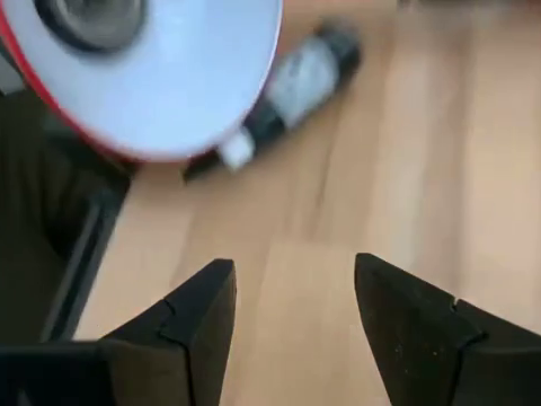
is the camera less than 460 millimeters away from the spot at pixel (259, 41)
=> Yes
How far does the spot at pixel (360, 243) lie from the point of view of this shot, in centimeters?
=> 18.7
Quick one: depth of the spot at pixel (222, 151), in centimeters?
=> 20.1
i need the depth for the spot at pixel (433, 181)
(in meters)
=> 0.194
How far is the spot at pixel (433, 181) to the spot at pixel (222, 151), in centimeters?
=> 11.4
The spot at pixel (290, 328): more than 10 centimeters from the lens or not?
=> Yes
